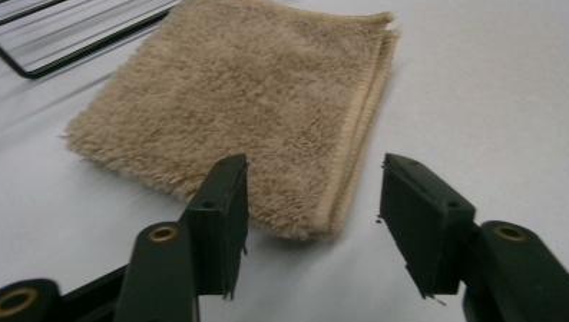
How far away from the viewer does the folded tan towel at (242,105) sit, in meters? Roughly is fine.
The folded tan towel at (242,105) sits about 0.15 m away.
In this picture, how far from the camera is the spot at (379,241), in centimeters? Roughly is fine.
About 13 cm.
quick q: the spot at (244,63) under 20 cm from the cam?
yes
